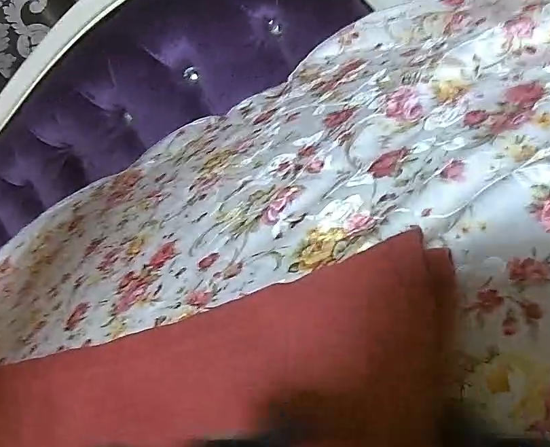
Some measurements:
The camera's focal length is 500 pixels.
The spot at <13, 300> is how far from the camera?
(a) 50.0 cm
(b) 86.4 cm
Answer:
a
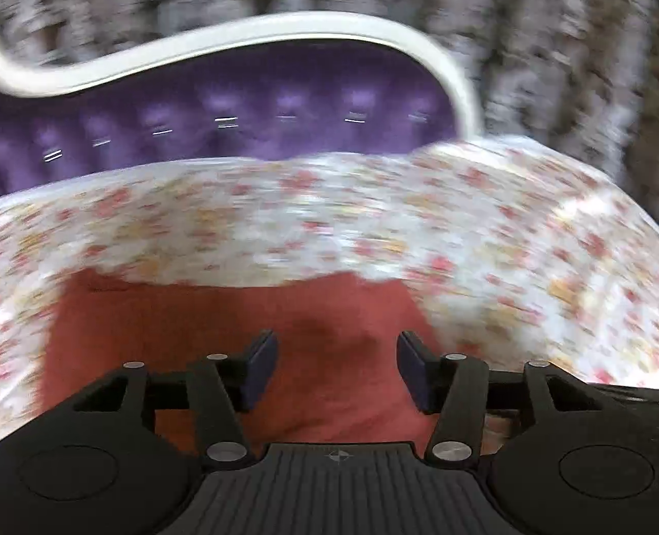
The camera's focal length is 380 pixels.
The spot at <331, 195> is how far from the camera?
(a) 13.7 cm
(b) 25.7 cm
(c) 48.3 cm
Answer:
c
